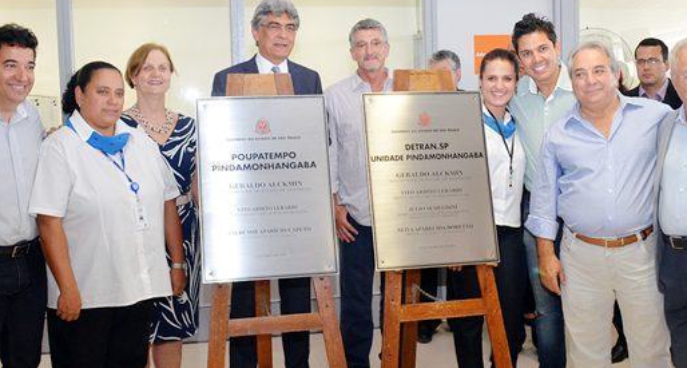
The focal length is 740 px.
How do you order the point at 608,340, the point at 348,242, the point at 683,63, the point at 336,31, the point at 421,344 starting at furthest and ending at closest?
the point at 336,31
the point at 421,344
the point at 348,242
the point at 608,340
the point at 683,63

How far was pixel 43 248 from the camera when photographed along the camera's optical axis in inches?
102

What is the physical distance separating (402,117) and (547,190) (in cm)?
69

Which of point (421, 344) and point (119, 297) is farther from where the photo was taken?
point (421, 344)

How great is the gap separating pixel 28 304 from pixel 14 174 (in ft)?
1.54

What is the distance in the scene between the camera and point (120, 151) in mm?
2707

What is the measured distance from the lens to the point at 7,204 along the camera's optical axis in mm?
2573

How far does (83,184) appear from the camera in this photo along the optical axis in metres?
2.59

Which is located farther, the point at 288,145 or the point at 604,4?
the point at 604,4

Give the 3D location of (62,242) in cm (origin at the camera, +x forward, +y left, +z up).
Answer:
(255, 96, -20)

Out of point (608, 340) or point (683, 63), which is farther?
point (608, 340)

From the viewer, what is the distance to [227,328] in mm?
2791

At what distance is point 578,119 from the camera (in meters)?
2.94

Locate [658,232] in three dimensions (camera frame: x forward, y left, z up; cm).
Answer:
(275, -118, -18)

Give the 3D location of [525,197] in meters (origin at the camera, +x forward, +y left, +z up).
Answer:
(3.42, -0.85, -0.06)

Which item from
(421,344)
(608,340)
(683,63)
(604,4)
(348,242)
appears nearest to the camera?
(683,63)

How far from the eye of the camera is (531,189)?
327 cm

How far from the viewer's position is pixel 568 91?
3354mm

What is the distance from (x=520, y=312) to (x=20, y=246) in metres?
2.15

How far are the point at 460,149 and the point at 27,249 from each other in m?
1.67

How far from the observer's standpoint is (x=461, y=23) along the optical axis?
17.7 ft

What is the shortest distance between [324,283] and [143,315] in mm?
688

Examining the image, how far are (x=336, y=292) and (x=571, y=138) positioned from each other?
2723mm
